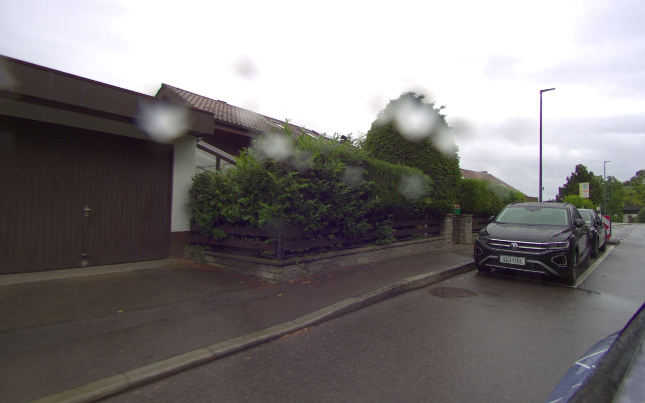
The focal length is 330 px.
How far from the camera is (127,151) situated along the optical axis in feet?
20.4

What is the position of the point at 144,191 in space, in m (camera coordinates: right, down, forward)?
(-3.34, -0.12, 6.43)

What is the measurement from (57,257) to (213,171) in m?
2.92

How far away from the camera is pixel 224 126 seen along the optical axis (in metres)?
12.2

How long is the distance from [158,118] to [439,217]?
799cm

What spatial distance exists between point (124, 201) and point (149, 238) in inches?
32.6

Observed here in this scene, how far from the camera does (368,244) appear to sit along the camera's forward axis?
25.0ft

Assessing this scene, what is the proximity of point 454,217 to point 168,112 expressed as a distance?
9885mm

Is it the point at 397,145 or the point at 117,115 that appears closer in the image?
the point at 117,115

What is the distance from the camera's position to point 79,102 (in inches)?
200

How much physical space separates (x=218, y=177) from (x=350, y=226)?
2881mm

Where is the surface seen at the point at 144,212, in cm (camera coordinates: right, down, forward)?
(-334, 28, 643)

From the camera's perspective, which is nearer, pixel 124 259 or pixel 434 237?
pixel 124 259

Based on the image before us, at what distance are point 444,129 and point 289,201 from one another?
608cm

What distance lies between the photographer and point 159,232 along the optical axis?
6.63 m

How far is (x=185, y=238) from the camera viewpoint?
7.05 m

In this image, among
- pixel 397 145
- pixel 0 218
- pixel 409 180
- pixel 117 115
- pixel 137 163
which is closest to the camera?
pixel 0 218

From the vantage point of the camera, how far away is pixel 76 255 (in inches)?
219

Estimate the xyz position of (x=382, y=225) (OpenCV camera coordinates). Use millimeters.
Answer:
(1530, 634, 7904)

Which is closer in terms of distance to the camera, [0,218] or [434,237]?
[0,218]

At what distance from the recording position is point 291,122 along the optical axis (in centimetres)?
628

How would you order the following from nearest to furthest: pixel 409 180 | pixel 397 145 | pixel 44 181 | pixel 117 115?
pixel 44 181 → pixel 117 115 → pixel 409 180 → pixel 397 145

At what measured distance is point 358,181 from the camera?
716 centimetres
